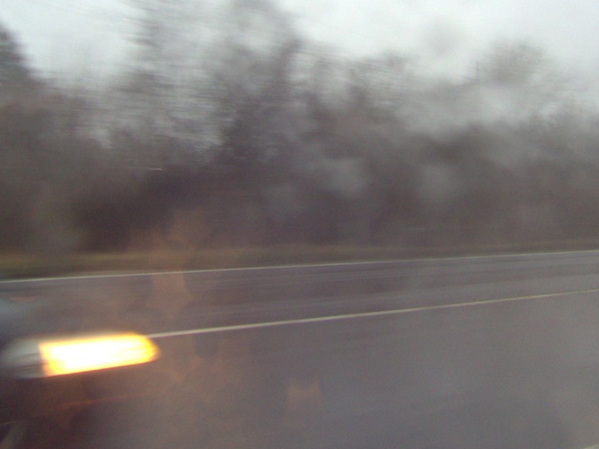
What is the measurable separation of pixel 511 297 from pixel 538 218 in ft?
62.3

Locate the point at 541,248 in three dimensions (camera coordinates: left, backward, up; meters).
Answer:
(-6.88, -17.00, -0.63)

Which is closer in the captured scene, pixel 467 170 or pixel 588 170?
pixel 467 170

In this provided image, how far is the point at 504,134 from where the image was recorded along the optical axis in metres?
34.7

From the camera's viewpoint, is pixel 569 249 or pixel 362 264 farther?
pixel 569 249

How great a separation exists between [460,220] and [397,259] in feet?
45.3

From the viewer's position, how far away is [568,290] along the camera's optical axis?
929 cm

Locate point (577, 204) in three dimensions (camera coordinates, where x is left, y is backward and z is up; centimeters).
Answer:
(-1504, -3227, 108)

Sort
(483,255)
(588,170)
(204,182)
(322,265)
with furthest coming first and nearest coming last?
(588,170)
(204,182)
(483,255)
(322,265)

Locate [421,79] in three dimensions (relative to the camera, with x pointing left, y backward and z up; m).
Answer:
(-5.25, -25.14, 6.05)

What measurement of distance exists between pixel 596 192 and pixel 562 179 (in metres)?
6.05

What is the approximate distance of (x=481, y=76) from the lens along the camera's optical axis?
34.5m

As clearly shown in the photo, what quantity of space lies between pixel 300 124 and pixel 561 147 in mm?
23593

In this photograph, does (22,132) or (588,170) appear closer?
(22,132)

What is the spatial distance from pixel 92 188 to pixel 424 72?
14826 millimetres

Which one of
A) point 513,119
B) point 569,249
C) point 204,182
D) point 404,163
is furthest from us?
point 513,119

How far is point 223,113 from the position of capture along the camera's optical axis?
73.6 ft

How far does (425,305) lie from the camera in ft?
25.3

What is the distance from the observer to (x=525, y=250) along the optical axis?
48.6 ft

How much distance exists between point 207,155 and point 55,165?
4.60 metres

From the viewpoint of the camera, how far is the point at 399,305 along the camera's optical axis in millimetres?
7644

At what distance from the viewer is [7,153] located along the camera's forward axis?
49.6 feet

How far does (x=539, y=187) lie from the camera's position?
27.5 m
